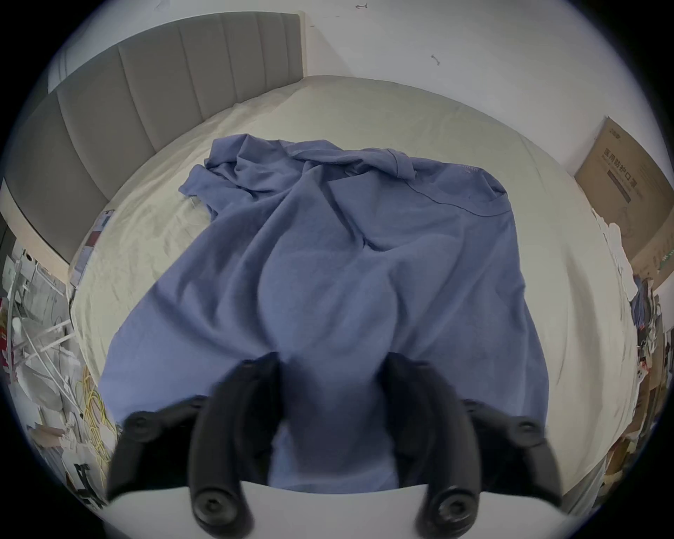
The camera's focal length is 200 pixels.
**Question:** Depth of the point at [268, 123] from the viewer? Use mm. No need to be exact.
**Answer:** 280 mm

**Question:** Give an estimate of the distance between the point at [252, 261] and the point at [175, 197]. Use mm. No need to be exact.
**Answer:** 160 mm

**Question:** Could you estimate how far the point at [175, 197] is from the camera? Use mm. No need to be exact.
**Answer:** 186 mm

**Question:** Please tell me the depth of the point at [221, 211] as seen from the camera. Use mm. No need to be exact.
**Answer:** 159 mm

**Question:** which is deeper the point at [286, 176] or the point at [252, 261]
**Answer:** The point at [286, 176]

**Question:** whether the point at [195, 332] is farther from the viewer than the point at [302, 146]
**Answer:** No

**Question:** Quick check: how far is the point at [302, 146] from the point at [268, 123]? Use mm. No need to be exact.
**Answer:** 137 mm

